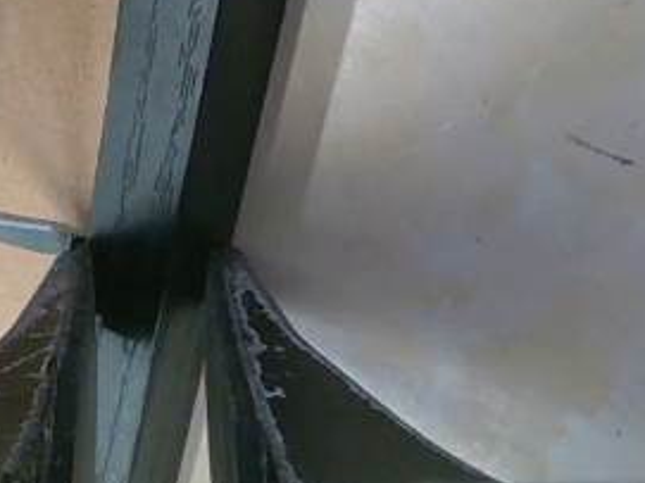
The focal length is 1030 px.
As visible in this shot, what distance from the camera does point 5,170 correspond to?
0.156 metres

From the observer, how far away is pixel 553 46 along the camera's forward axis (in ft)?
0.367

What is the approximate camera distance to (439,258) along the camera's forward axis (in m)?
0.131

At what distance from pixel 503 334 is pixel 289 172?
0.034 metres

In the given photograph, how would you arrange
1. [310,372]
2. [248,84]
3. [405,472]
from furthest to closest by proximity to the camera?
[248,84] > [310,372] > [405,472]

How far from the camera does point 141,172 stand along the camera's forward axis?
13.3cm

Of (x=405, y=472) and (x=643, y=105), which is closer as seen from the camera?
(x=405, y=472)

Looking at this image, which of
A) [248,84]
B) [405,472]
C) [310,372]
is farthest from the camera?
[248,84]

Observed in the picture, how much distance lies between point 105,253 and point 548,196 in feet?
0.203

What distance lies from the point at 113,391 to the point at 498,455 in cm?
5.7

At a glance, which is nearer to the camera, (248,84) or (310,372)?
(310,372)

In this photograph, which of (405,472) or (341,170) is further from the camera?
(341,170)

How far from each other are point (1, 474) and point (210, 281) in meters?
0.063

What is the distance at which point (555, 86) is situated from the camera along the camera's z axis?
0.114 metres

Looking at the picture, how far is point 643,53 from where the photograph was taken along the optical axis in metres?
0.107

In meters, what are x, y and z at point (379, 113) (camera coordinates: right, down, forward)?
(0.007, -0.016, 0.127)

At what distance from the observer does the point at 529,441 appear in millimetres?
135

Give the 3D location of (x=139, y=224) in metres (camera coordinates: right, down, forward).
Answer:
(-0.025, -0.002, 0.137)

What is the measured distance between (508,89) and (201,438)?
77mm

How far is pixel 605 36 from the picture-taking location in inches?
4.28

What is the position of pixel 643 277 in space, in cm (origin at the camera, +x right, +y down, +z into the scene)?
(3.4, 0.3, 11.8)

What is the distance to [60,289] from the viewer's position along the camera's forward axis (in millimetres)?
121

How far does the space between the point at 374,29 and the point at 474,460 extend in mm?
58
